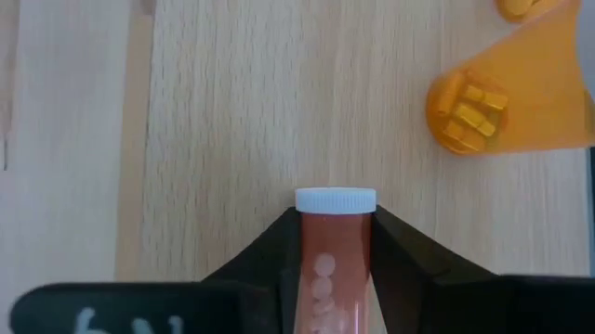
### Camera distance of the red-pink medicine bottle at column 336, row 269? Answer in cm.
About 9.1 cm.

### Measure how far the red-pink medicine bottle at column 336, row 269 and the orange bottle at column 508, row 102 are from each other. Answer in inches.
Roughly 2.8 in in a straight line.

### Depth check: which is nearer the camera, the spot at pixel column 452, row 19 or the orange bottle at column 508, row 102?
It looks like the orange bottle at column 508, row 102 is nearer.

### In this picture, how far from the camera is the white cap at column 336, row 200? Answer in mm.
Close to 91 mm.

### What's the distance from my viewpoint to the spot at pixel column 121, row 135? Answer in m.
0.138 m, roughly.

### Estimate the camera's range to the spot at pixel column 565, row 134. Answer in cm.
Estimated at 7.9 cm.

